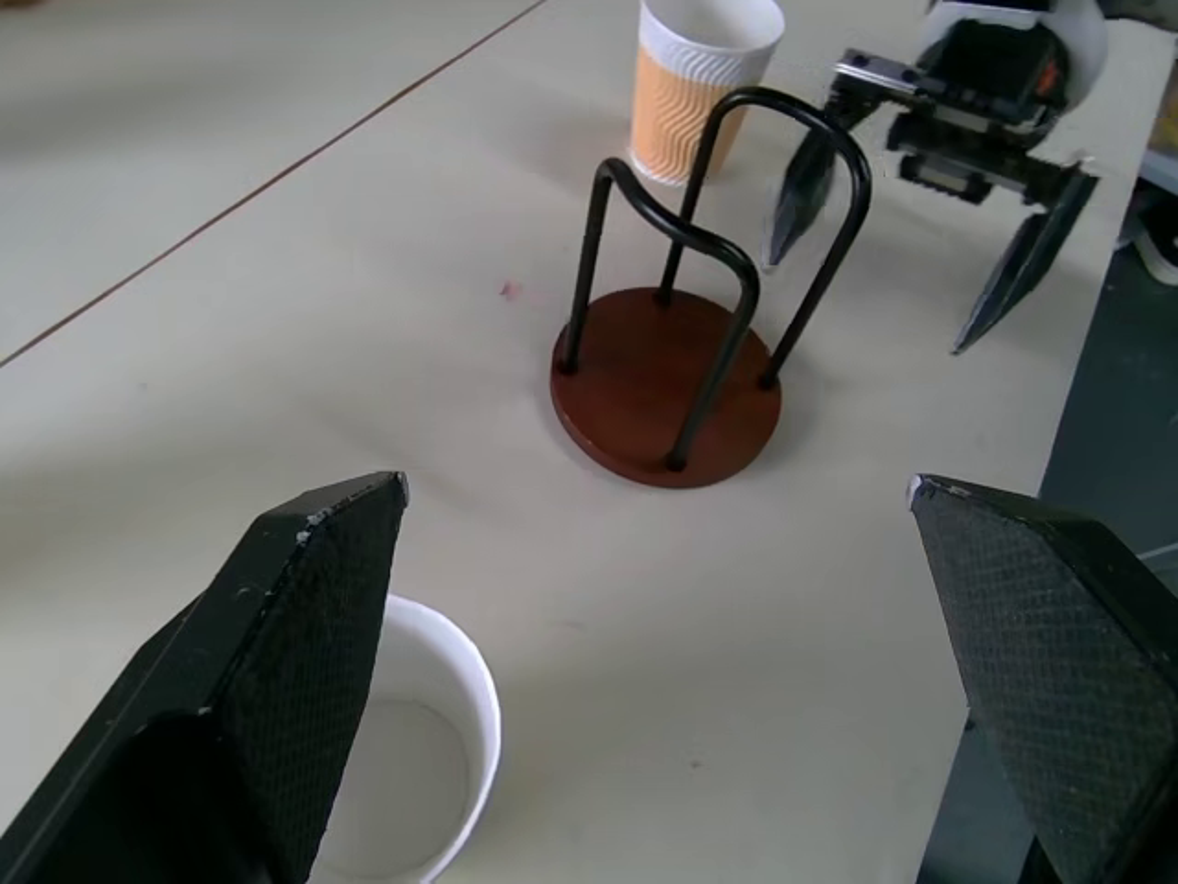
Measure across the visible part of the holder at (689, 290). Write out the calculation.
Physical span ≈ 15.0 cm
Endpoints: (613, 469), (775, 90)
Span in the image = sqrt((775 - 613)^2 + (469 - 90)^2) = 412 px
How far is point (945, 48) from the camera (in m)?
0.259
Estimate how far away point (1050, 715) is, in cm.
7.2
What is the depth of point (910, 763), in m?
0.265
